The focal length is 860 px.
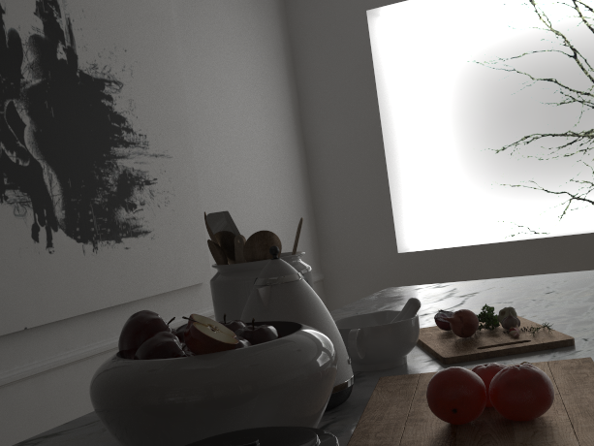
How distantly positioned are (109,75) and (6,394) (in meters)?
1.24

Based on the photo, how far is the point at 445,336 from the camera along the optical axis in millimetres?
1569

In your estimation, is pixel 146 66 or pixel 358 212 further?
pixel 358 212

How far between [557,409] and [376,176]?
364cm

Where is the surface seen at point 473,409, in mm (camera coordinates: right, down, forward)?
(187, 198, 902)

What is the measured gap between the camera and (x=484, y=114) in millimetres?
4663

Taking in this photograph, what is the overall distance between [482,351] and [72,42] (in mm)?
2162

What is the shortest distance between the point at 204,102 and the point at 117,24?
65cm

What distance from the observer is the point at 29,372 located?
271cm

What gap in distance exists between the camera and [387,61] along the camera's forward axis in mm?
4677

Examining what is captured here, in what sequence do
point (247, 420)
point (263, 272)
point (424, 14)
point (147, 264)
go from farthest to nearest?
point (424, 14) → point (147, 264) → point (263, 272) → point (247, 420)

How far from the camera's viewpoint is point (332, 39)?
4.58 meters

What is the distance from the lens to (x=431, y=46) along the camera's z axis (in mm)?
4766

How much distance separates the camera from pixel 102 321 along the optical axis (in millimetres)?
3070

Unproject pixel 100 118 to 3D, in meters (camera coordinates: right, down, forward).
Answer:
(-0.71, -0.38, 3.14)

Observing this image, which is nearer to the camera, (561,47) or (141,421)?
(141,421)

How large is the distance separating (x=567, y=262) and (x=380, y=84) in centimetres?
132

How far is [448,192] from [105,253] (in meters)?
2.31

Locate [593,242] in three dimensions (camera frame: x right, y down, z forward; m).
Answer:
(1.40, 0.09, 4.07)

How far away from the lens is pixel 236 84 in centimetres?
413

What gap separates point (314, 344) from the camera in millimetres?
893

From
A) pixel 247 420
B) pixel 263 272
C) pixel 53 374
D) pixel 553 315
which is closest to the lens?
pixel 247 420
